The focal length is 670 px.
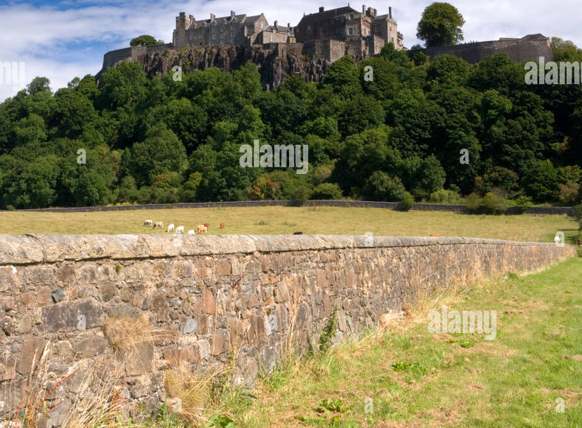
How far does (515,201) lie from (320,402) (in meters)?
54.1

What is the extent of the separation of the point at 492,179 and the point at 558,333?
62453 mm

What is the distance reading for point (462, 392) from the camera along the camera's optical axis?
23.6ft

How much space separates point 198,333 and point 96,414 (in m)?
1.39

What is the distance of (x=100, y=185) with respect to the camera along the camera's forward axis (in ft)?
235

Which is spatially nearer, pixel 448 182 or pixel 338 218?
pixel 338 218

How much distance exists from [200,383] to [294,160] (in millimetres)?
71733

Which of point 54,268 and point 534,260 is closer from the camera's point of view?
point 54,268

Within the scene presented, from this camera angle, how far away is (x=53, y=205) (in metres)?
71.6

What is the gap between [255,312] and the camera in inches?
270

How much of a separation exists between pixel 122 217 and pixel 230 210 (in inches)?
474

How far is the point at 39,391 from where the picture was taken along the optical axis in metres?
4.36

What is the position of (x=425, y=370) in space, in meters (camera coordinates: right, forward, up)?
(1.59, 8.06, -1.86)

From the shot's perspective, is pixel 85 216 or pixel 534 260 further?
pixel 85 216

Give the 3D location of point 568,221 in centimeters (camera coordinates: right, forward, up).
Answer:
(2066, 5030, -50)

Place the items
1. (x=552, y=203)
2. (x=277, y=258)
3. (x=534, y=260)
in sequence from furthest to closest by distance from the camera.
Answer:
1. (x=552, y=203)
2. (x=534, y=260)
3. (x=277, y=258)

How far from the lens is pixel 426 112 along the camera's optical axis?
3136 inches

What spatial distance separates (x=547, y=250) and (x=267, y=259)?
77.0 feet

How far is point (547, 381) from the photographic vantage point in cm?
771

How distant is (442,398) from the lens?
6.98 m

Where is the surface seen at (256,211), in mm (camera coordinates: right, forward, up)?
(-2835, 55262, 220)

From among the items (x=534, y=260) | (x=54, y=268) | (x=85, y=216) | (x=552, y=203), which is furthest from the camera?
(x=552, y=203)

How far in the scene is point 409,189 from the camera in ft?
222
